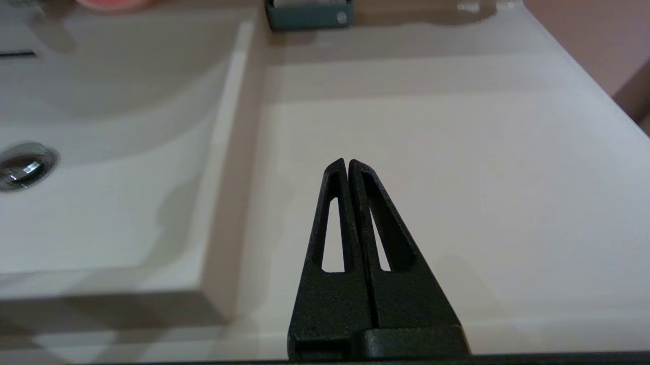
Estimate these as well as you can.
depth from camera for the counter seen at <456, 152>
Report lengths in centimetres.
31.6 cm
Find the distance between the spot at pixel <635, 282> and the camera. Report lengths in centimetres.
23.1 cm
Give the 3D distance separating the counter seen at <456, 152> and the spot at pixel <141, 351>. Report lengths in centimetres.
30.3 cm
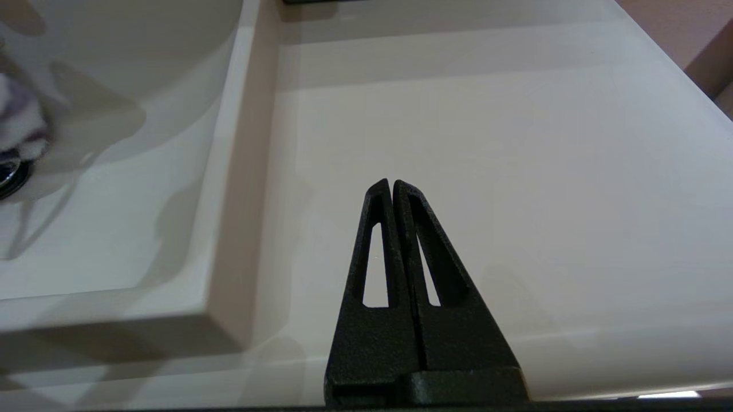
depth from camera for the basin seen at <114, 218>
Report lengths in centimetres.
31.7 cm
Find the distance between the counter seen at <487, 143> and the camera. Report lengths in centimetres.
30.1 cm
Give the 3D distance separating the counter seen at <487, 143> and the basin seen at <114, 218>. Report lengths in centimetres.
32.3 cm
